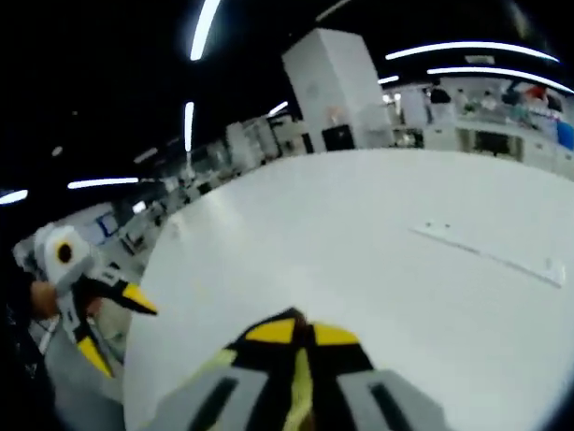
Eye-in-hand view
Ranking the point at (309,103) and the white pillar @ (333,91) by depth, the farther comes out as the point at (309,103).
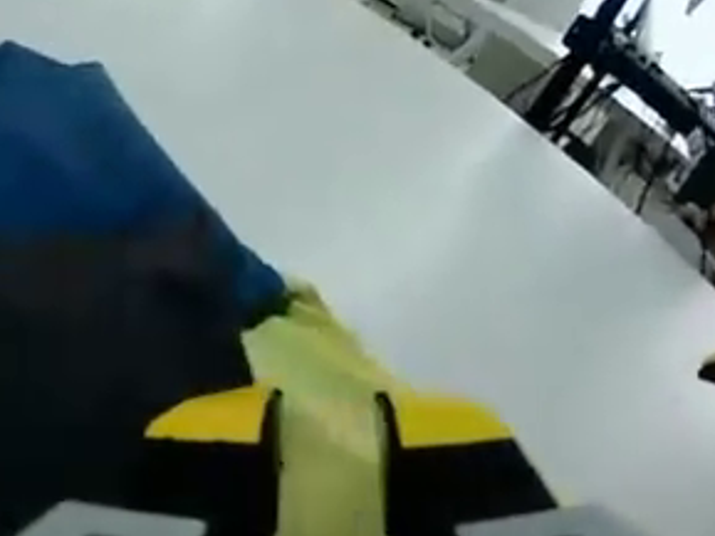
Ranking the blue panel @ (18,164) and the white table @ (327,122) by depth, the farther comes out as the white table.
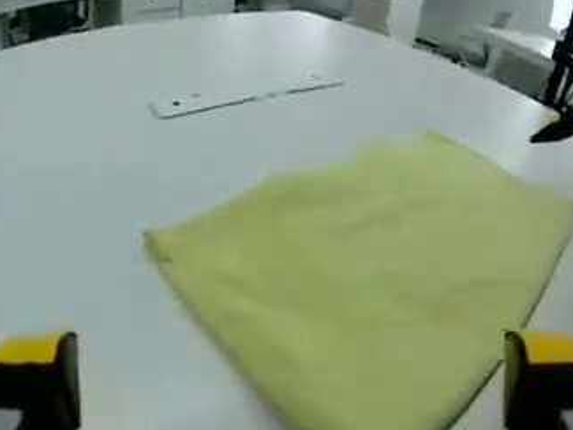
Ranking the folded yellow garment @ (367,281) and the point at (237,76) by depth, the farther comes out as the point at (237,76).
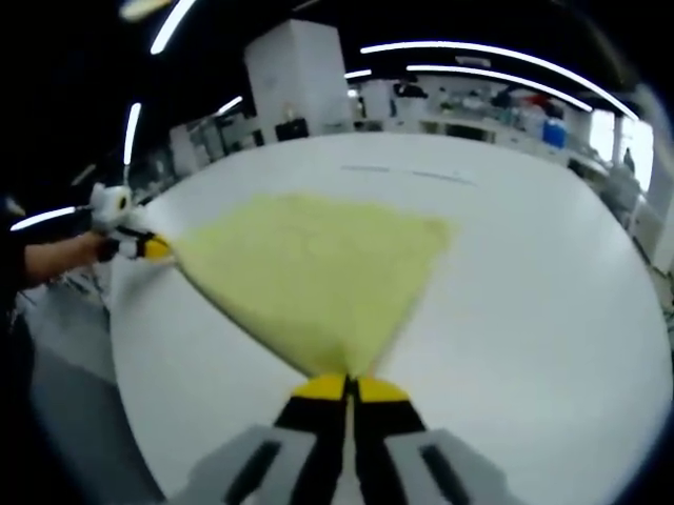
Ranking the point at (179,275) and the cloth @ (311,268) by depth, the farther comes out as the point at (179,275).
